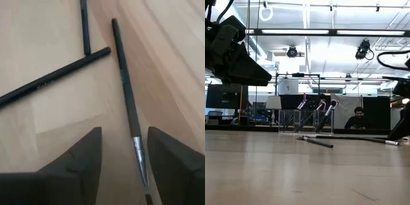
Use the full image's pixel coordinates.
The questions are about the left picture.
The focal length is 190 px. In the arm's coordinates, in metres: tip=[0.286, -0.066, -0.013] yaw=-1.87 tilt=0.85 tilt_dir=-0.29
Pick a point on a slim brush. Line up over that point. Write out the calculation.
Slim brush: at (127, 97)
Spot straight below the gripper: (125, 138)
Error right in the image ≈ 0.002 m
Error up in the image ≈ 0.028 m
Image right, in the arm's axes = (cos(yaw), sin(yaw)) = (cos(-1.87), sin(-1.87)) = (-0.295, -0.956)
Image up, in the arm's axes = (-sin(yaw), cos(yaw)) = (0.956, -0.295)
Move = error right * image right + error up * image up = 0.002 * (-0.295, -0.956) + 0.028 * (0.956, -0.295) = (0.026, -0.010) m
New position = tip + move = (0.286, -0.066) + (0.026, -0.010) = (0.312, -0.076) m
Distance to move = sqrt(0.026^2 + (-0.010)^2) = 0.028 m
Lined up before moving (within 0.02 m)? 0.028 >= 0.02, so no
